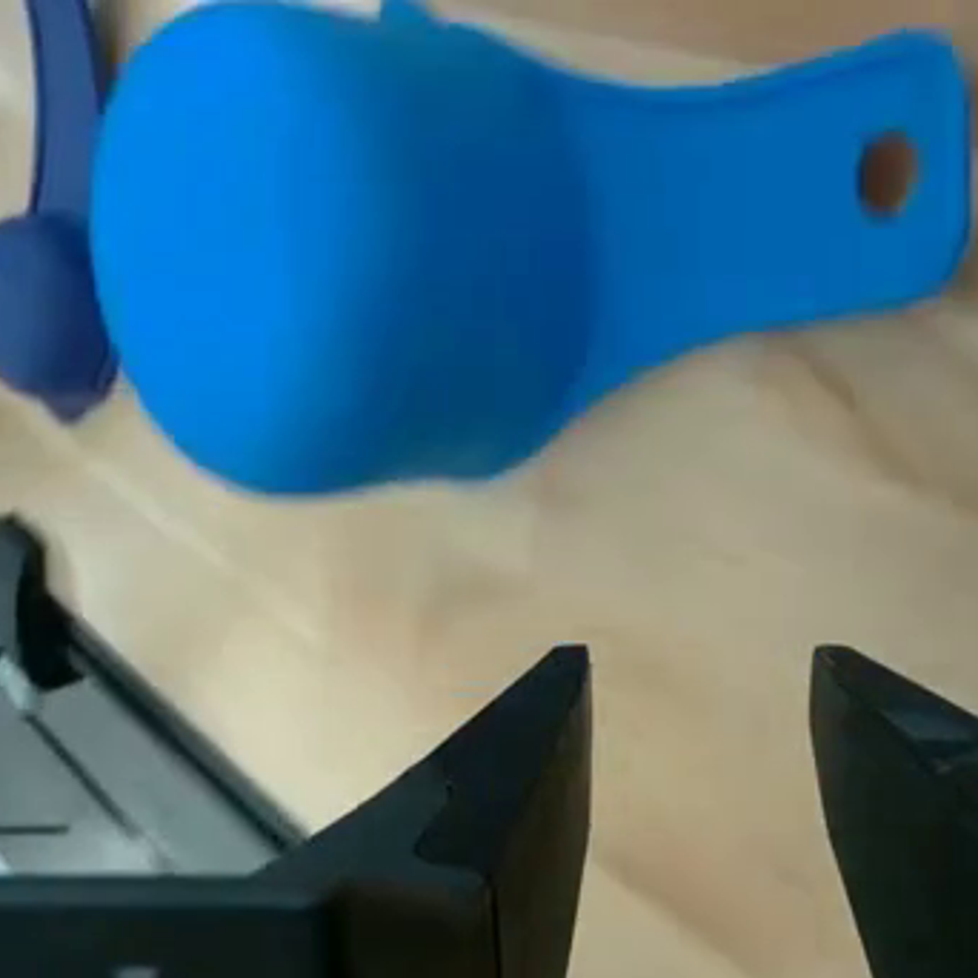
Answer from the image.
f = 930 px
From the fingertips, the distance to the blue cup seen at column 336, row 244 comes to 67 millimeters.
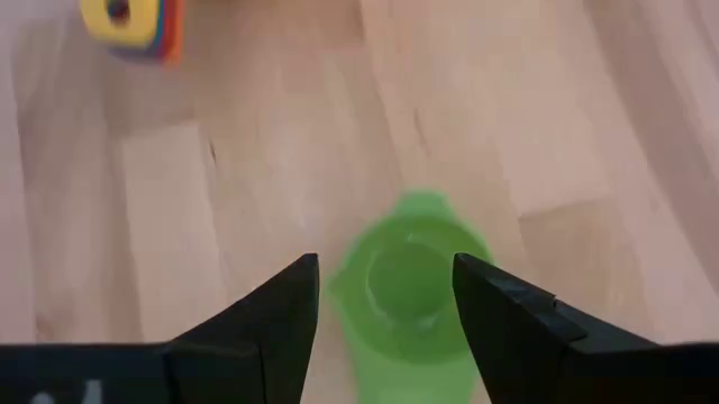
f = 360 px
From the fingertips, the distance to the green cup seen at column 410, row 286 comes to 42 millimeters.
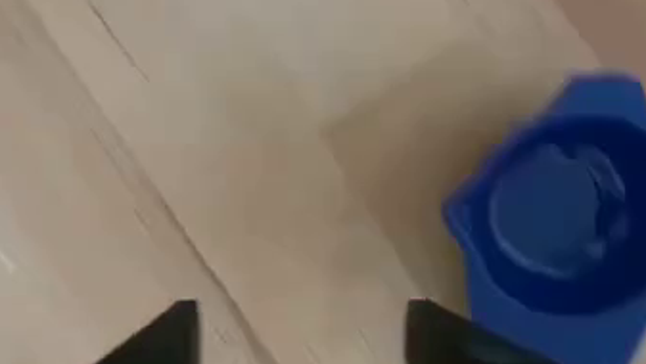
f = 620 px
From the fingertips, the distance to the small blue measuring cup seen at column 572, row 223 comes to 89 millimeters.
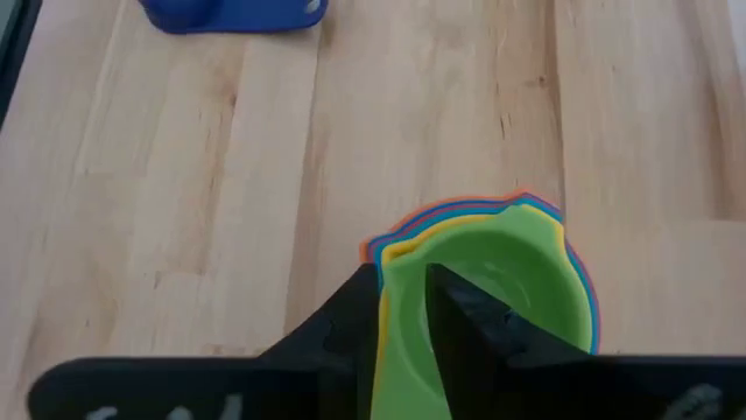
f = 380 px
From the fingertips, the distance to the green cup seen at column 512, row 280 comes to 42 millimeters.
